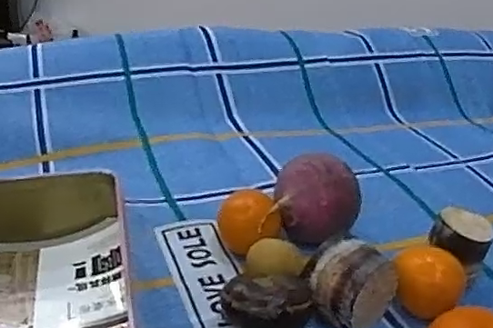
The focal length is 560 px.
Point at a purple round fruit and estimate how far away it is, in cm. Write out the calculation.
Pixel: (316, 194)
Opposite edges: (279, 210), (357, 182)
Apparent size = √((357 − 279)² + (210 − 182)²) = 83 px
Actual size ≈ 4.7 cm
Distance = focal length × actual size ÷ apparent size = 560 × 4.7 ÷ 83 = 31.7 cm
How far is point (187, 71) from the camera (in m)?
0.472
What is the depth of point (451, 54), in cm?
50.7
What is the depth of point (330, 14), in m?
1.405
